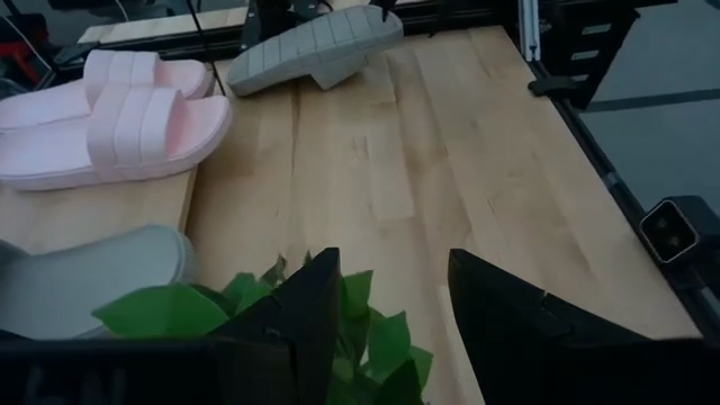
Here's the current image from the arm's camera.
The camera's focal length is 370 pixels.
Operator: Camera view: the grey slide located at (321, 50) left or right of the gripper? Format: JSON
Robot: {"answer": "left"}
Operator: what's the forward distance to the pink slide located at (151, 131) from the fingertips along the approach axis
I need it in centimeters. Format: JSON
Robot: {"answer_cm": 26}
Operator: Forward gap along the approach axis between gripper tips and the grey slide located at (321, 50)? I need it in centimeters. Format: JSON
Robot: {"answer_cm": 41}
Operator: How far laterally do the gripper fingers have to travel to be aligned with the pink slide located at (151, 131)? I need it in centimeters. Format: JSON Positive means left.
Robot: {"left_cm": 22}
